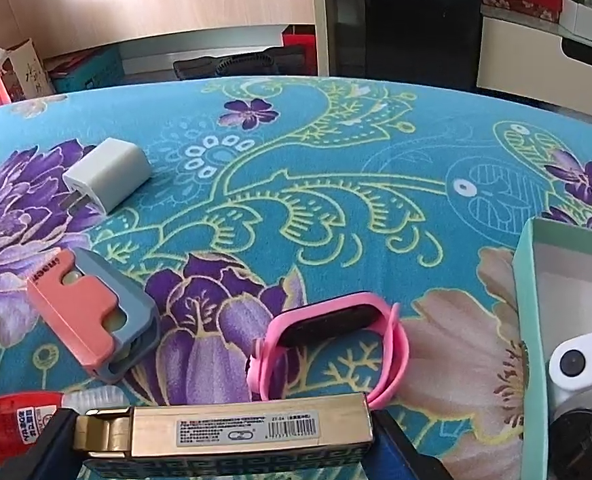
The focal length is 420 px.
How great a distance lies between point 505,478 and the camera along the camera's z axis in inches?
4.69

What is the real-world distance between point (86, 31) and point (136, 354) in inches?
61.98

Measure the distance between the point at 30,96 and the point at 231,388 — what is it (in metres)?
1.41

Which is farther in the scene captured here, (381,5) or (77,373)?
(381,5)

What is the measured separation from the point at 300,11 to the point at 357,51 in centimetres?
26.2

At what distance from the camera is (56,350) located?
0.531 ft

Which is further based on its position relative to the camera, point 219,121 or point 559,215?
point 219,121

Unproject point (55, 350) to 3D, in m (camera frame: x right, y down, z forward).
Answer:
(-0.109, 0.048, 0.162)

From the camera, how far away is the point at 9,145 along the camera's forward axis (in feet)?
1.04

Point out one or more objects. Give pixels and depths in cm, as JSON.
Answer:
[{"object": "barcode label", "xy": [227, 431], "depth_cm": 9.5}, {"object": "tray", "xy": [534, 353], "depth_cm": 13.1}]

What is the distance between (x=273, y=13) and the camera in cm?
121.6

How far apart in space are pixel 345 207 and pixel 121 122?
0.670 feet

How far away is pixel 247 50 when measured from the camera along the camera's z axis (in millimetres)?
1489

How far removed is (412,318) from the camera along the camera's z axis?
172mm

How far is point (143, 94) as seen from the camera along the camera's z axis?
1.137ft

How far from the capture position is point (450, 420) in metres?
0.14

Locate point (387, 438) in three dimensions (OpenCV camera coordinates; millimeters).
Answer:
(24, 48, 93)

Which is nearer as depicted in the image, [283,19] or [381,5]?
[381,5]
